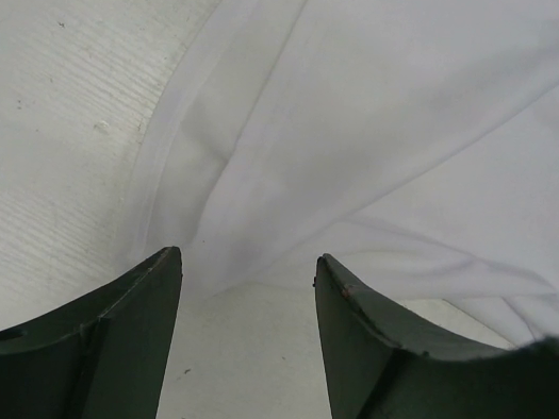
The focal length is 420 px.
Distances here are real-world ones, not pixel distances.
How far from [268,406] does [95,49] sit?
23.7cm

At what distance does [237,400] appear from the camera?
262 mm

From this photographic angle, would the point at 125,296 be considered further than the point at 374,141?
No

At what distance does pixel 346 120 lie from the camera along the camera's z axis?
0.262 m

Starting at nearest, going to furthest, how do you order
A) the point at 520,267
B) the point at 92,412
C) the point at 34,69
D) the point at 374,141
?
the point at 92,412 < the point at 34,69 < the point at 374,141 < the point at 520,267

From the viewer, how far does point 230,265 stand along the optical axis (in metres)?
0.251

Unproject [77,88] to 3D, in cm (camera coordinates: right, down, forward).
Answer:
(-10.7, -6.4, 21.7)

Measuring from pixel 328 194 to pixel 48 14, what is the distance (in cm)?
18.3

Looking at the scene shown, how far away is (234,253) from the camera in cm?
25.1

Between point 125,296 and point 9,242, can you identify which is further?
point 9,242

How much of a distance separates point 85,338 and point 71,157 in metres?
0.173

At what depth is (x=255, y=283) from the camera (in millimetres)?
257

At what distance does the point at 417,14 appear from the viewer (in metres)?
0.268

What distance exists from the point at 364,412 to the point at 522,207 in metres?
0.282

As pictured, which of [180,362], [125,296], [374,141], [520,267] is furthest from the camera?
[520,267]

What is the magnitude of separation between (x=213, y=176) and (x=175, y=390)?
5.20 inches

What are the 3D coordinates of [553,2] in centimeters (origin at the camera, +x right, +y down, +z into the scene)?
(18.9, -14.3, 29.6)

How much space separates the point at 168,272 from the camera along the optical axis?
0.130 m

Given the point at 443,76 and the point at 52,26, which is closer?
the point at 52,26

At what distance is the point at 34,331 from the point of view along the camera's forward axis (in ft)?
0.242

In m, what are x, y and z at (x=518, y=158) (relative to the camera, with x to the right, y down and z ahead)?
(0.168, -0.036, 0.302)

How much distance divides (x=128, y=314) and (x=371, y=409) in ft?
0.179

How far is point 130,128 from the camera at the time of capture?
22.7 centimetres
